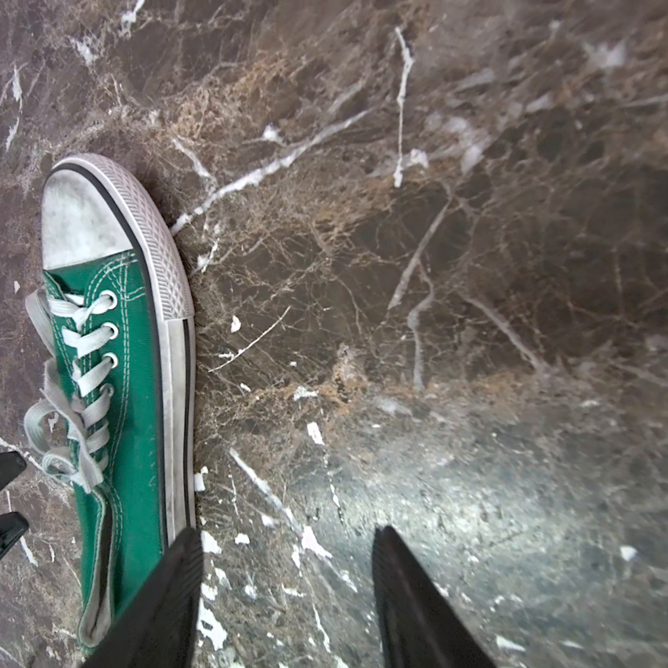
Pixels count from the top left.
- the sneaker at 111,312 side-to-side offset from the jaws: 92 mm to the left
- gripper approach offset of the sneaker at 111,312: 126 mm
- the scuffed white toe cap at 85,235 lateral displacement from the jaws: 103 mm to the left
- fingertip plane to the scuffed white toe cap at 85,235: 137 mm
